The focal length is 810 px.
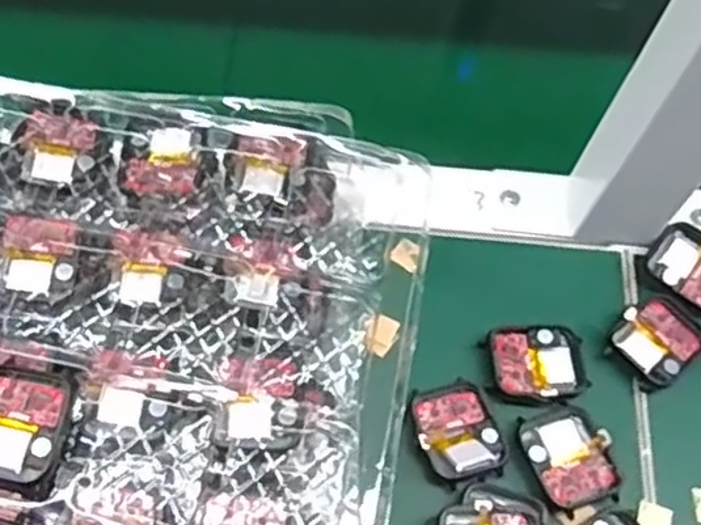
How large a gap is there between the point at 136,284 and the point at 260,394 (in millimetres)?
69

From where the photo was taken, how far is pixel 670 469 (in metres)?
0.385

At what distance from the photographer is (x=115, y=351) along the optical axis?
1.014ft

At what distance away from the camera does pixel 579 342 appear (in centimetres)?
40.4

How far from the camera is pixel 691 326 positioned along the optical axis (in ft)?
1.362

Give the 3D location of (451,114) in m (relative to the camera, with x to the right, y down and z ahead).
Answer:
(0.056, -0.085, 0.495)

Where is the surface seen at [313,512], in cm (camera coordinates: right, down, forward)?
(-1.4, 9.2, 29.0)

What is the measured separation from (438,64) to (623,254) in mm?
152

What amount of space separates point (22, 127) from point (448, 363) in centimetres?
22.4

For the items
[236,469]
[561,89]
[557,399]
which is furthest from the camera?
[561,89]

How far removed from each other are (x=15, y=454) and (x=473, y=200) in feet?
0.882

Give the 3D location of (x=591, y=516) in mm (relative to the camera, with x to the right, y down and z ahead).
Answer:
(103, 112, 363)

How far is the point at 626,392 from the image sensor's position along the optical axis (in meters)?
0.400

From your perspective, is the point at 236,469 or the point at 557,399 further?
the point at 557,399

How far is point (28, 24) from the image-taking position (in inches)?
19.56

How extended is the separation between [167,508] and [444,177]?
243mm

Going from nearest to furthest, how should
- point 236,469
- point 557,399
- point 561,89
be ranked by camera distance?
point 236,469
point 557,399
point 561,89

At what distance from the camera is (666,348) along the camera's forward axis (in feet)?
1.336

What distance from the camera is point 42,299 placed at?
1.040 ft

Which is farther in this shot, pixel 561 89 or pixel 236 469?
pixel 561 89

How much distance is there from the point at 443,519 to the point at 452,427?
0.046 metres

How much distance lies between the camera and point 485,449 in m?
0.369
